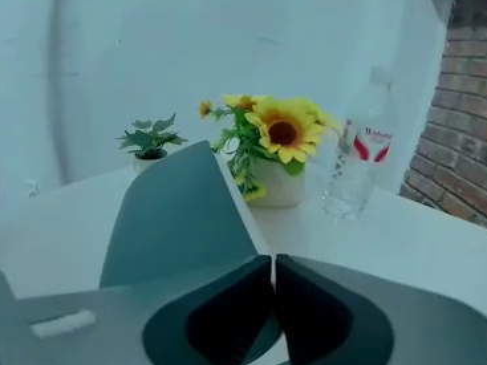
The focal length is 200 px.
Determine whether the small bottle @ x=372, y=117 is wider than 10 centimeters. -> No
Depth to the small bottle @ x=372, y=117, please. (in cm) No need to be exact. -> Around 23 centimeters.
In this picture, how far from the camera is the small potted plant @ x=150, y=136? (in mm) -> Around 285 millimeters.
